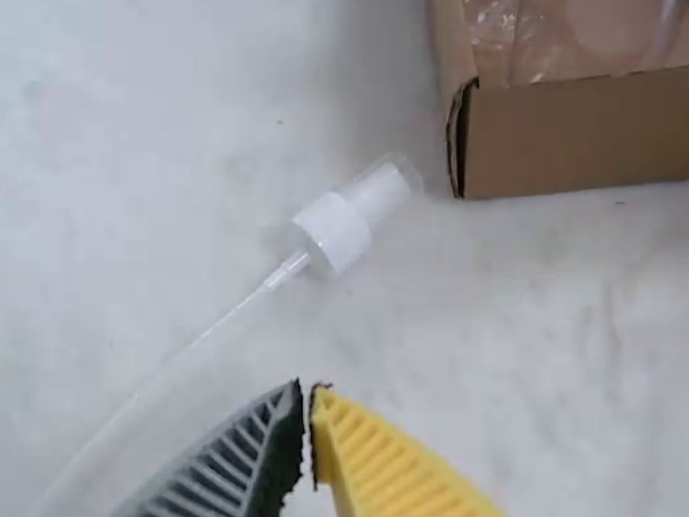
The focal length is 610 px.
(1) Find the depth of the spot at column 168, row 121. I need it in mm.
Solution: Approximately 234 mm.
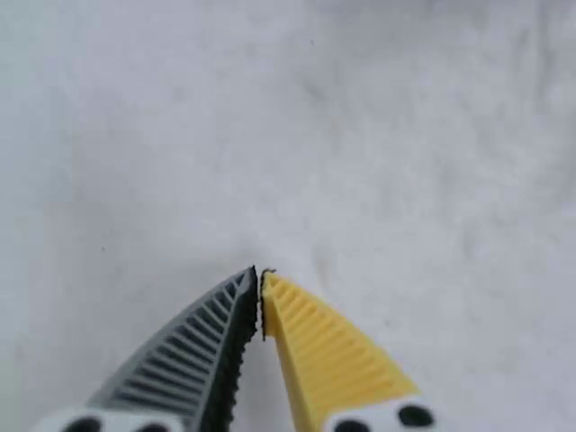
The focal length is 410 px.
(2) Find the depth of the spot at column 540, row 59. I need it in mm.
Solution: Approximately 141 mm.
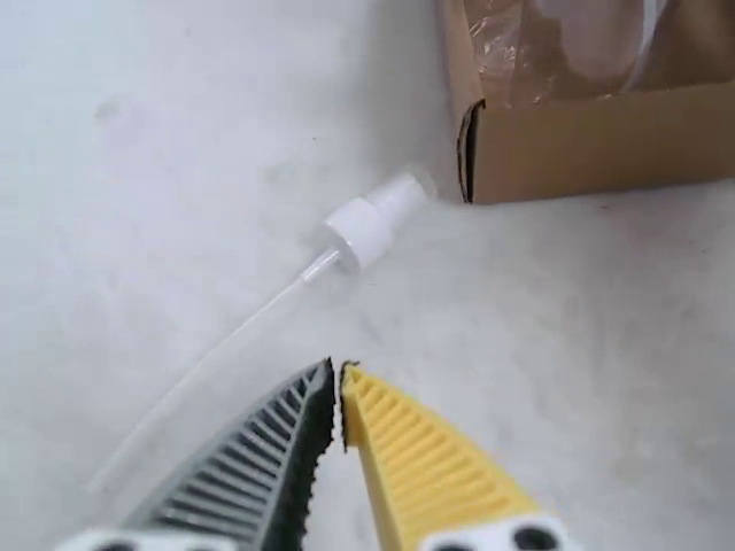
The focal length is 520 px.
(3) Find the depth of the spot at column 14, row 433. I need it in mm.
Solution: Approximately 180 mm.
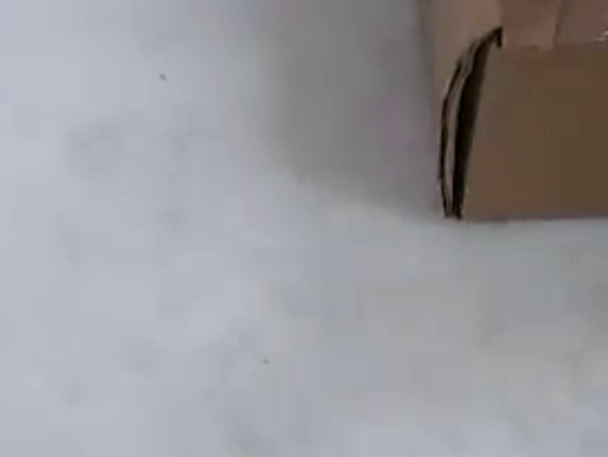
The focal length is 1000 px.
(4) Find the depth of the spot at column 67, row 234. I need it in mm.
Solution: Approximately 209 mm.
